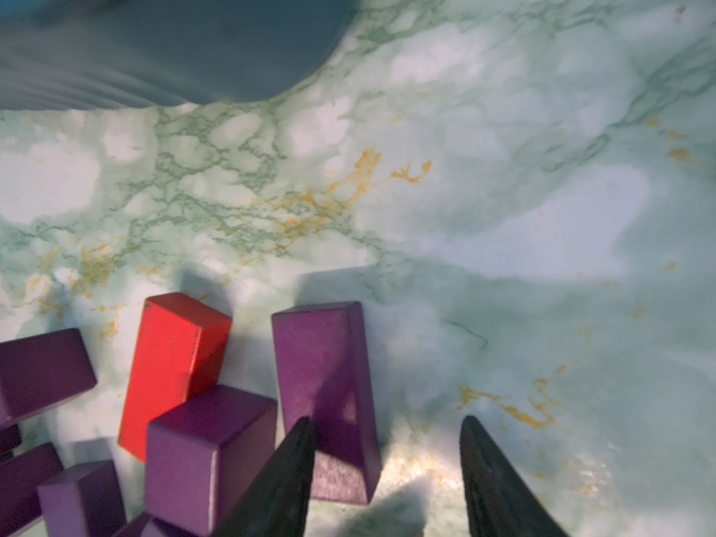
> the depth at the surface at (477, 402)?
9.6 cm
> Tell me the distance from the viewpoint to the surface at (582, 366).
8.6 cm
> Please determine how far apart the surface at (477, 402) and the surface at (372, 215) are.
6.8 cm
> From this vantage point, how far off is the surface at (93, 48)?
7.4 cm
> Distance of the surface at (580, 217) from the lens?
8.4 cm
